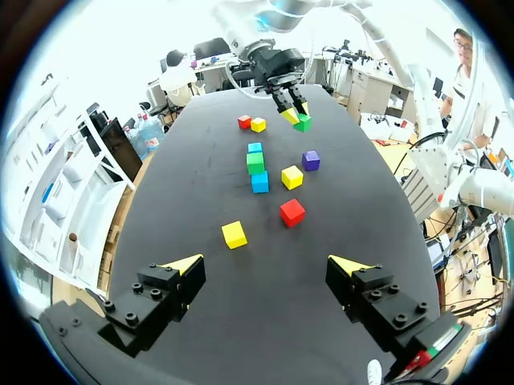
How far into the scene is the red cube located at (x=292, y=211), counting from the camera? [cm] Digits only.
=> 27
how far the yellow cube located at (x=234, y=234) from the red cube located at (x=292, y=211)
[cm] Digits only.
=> 10
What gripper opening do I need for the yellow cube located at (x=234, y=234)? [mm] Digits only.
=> 32
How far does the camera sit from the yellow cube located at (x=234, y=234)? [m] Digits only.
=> 0.25
